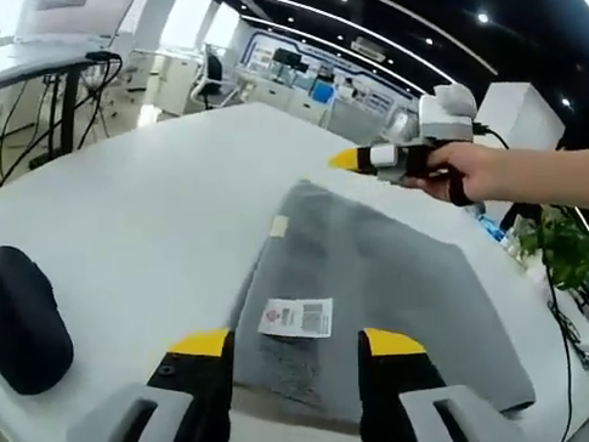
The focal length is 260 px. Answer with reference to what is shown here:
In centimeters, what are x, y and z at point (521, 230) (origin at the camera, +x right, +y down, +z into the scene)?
(87.1, 4.0, 70.5)

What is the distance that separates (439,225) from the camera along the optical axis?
586 mm

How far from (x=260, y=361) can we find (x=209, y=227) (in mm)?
138

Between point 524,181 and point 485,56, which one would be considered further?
point 485,56

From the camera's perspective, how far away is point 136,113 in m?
2.427

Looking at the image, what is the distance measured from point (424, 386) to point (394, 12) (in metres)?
4.839

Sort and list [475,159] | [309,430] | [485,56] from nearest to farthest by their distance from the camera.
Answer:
[309,430] < [475,159] < [485,56]

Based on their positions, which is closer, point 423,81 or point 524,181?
point 524,181

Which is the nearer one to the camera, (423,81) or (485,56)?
(485,56)

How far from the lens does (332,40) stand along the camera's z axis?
4.968m

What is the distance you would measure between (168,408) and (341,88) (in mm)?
3851

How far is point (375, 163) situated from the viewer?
0.292 m

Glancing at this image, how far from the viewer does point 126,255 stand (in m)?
0.169

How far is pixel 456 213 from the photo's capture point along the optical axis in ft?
2.767

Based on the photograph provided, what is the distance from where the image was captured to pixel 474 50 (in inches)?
103.07

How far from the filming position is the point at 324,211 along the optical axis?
14.51 inches

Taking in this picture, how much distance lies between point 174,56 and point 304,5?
320.4 centimetres

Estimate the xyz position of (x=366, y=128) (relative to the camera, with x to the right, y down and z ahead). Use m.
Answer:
(0.729, -0.954, 2.460)

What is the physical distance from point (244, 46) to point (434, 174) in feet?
22.608

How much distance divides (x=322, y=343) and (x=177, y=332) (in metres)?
0.104

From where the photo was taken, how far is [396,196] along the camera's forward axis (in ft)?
2.068

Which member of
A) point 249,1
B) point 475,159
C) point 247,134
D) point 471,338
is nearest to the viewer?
point 475,159

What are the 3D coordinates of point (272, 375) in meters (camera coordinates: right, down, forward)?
(-0.015, 0.097, 0.141)
